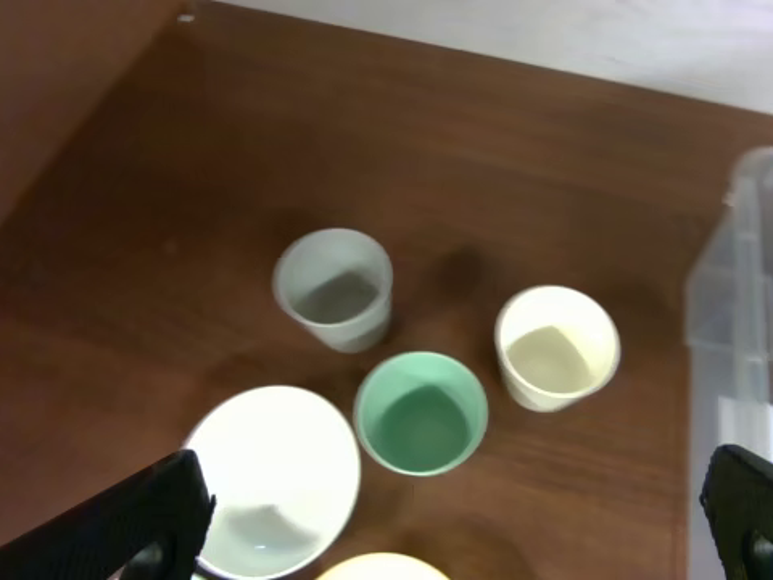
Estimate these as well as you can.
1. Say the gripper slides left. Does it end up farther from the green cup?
no
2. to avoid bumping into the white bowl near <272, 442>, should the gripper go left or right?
right
